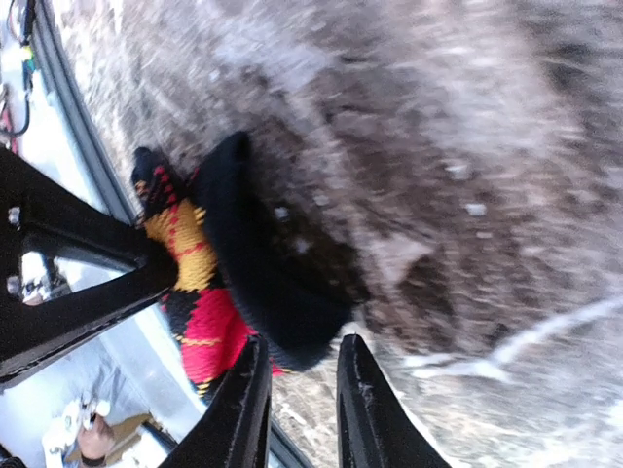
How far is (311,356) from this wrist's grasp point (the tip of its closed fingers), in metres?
0.02

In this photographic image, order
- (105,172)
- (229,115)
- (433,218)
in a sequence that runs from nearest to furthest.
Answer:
(433,218), (229,115), (105,172)

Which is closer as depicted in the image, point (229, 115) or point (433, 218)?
point (433, 218)

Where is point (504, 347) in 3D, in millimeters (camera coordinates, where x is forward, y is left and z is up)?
(69, -50, -28)

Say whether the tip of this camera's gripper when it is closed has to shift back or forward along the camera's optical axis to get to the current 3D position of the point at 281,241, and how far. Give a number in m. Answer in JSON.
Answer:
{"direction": "forward", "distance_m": 0.023}

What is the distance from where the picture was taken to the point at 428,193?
0.223ft

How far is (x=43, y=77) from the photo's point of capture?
216mm

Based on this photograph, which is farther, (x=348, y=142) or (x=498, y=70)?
(x=348, y=142)

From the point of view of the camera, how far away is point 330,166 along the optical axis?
0.08 meters

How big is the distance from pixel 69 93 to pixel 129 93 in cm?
10.6

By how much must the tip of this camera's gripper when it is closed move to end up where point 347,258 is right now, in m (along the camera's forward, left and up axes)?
(0.009, -0.011, 0.023)

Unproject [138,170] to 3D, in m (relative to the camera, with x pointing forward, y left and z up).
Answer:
(0.122, 0.066, 0.026)

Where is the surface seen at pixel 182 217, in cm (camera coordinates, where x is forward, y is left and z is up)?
(10.7, 4.0, 0.6)

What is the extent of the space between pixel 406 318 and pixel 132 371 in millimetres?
471

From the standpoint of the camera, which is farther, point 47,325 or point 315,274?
point 315,274

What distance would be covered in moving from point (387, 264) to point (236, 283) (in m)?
0.05

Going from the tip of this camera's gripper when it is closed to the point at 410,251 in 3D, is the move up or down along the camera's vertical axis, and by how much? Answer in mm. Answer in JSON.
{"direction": "up", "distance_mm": 26}

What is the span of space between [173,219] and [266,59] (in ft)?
0.20

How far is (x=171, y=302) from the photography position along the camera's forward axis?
110mm

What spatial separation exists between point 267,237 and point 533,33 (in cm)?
9.1

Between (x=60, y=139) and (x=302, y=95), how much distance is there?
0.24m

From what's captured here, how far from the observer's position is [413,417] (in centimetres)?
10.0

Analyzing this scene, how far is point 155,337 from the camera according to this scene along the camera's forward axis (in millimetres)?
242

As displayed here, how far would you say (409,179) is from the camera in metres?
0.07

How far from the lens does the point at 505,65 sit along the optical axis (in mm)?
47

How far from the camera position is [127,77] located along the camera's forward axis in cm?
12.4

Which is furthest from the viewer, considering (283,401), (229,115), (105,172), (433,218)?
(105,172)
